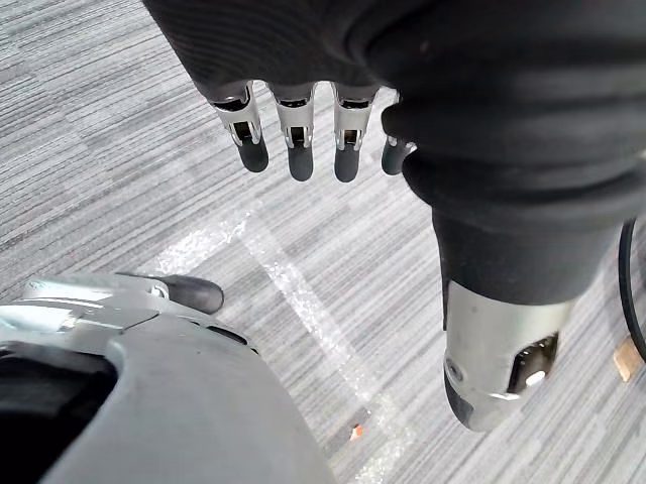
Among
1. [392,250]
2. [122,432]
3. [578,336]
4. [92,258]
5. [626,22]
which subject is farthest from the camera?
[578,336]

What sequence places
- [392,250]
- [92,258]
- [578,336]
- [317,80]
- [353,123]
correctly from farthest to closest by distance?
[578,336]
[392,250]
[92,258]
[353,123]
[317,80]

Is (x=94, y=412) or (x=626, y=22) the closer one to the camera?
(x=626, y=22)

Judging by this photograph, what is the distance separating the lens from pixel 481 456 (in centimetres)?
73.6

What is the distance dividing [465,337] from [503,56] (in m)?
0.068

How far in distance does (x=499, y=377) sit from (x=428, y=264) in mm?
644

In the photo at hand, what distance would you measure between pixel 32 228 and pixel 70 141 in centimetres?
14.9

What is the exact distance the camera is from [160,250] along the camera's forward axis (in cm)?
52.8

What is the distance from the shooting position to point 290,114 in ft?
0.470

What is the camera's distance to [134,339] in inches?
7.95

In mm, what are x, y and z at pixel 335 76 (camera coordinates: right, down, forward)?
(1, -50, 88)

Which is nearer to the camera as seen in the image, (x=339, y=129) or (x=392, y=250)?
(x=339, y=129)

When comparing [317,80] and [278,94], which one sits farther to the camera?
[278,94]

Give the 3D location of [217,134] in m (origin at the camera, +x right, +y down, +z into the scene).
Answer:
(-0.209, -0.213, 0.559)

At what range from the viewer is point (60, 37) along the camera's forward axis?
0.490 metres

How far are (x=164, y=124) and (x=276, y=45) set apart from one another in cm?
56.2

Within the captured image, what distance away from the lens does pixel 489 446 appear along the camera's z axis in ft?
2.438

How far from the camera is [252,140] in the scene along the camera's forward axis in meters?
0.154

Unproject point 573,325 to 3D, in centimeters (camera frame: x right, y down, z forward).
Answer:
(67.1, 20.5, 85.0)

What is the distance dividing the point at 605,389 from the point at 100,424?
47.84 inches

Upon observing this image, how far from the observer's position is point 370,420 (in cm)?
64.9

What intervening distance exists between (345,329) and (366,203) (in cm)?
27.3

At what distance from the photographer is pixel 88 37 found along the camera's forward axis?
0.502 meters
